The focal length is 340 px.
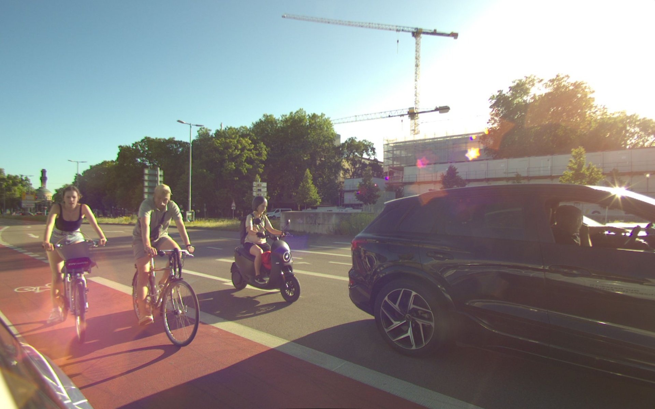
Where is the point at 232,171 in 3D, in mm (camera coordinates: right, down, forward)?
(-16536, -5590, 62532)

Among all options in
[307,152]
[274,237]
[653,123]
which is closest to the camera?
[274,237]

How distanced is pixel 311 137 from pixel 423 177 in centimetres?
3426

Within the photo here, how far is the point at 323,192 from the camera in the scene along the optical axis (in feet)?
256

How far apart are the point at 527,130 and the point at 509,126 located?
16.2ft

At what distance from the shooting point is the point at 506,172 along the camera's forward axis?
4493 centimetres

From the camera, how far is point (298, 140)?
79.0 metres

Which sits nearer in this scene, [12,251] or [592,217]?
[592,217]

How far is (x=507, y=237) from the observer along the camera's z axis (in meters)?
2.86

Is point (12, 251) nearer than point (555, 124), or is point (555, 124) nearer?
point (12, 251)

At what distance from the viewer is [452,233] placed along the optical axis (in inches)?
125

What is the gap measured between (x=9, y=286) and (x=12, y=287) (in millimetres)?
115

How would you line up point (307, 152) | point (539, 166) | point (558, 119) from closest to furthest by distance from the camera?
1. point (539, 166)
2. point (558, 119)
3. point (307, 152)

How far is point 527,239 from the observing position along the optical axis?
278 cm

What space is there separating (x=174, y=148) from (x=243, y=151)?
1688cm

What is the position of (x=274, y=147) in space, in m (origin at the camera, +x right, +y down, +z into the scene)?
(-11.24, -12.67, 79.06)

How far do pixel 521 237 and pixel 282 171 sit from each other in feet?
256

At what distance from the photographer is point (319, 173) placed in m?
79.7

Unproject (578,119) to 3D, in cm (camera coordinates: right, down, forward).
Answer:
(3444, -1095, 4584)

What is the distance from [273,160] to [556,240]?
69.3m

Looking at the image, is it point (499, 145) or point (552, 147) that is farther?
point (499, 145)

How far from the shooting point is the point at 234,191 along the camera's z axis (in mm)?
63970

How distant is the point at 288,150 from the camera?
74527 millimetres
